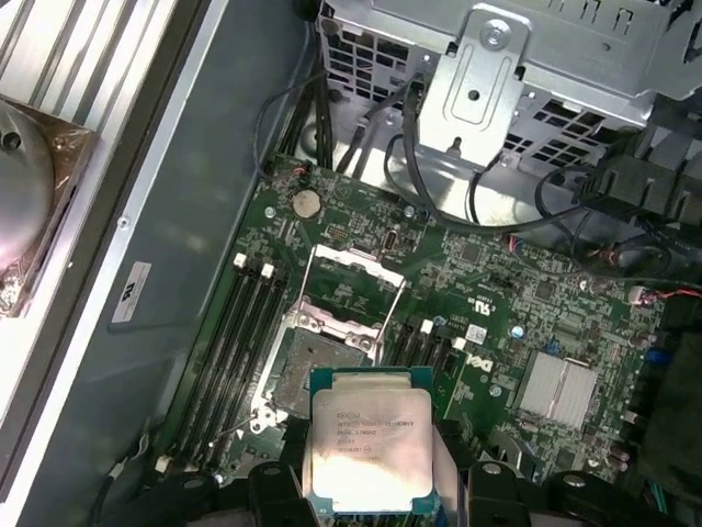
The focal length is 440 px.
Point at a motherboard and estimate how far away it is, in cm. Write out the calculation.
Pixel: (534, 345)
Edges: (208, 307), (624, 459)
Apparent size = √((624 − 208)² + (459 − 307)²) = 443 px
Real size ≈ 30.8 cm
Distance = focal length × real size ÷ apparent size = 440 × 30.8 ÷ 443 = 30.6 cm
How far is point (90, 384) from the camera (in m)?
0.198
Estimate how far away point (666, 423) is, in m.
0.271
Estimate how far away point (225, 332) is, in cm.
31.1
